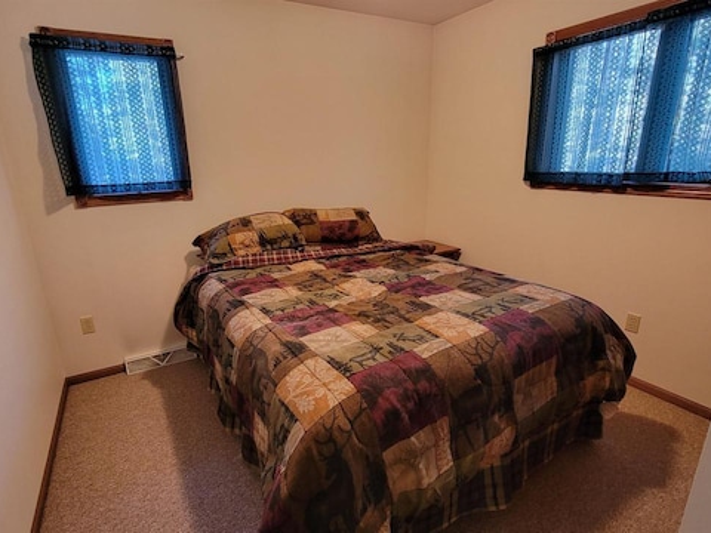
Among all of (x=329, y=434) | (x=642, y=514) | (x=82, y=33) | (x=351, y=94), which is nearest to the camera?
(x=329, y=434)

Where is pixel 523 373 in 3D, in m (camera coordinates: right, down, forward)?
(0.58, 0.38, 1.39)

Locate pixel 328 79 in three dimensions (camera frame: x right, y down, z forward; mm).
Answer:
(-210, -1364, 2795)

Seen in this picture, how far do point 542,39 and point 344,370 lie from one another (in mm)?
2453

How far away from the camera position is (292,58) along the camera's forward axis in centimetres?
262

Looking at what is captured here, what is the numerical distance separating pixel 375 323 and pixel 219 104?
6.03 ft

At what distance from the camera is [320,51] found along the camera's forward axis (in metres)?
2.72

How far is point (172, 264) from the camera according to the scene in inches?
97.7

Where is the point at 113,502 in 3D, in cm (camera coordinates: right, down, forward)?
(-98, 96, 149)

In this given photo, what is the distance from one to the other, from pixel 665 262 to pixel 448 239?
151 centimetres

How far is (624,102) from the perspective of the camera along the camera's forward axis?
2191 mm

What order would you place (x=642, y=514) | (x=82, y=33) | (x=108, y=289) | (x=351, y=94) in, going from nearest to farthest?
(x=642, y=514) < (x=82, y=33) < (x=108, y=289) < (x=351, y=94)

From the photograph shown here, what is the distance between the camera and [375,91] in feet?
9.93

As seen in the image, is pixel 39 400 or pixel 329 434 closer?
pixel 329 434

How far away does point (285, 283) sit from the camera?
6.44 ft

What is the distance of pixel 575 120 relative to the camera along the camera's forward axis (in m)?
2.41

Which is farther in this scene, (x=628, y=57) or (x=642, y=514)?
(x=628, y=57)

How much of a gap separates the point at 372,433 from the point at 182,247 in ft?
6.45

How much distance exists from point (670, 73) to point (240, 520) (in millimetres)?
2774

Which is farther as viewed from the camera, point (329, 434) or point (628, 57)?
point (628, 57)

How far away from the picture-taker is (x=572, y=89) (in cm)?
238

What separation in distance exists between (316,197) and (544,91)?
1.65 metres

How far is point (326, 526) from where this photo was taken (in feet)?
3.13
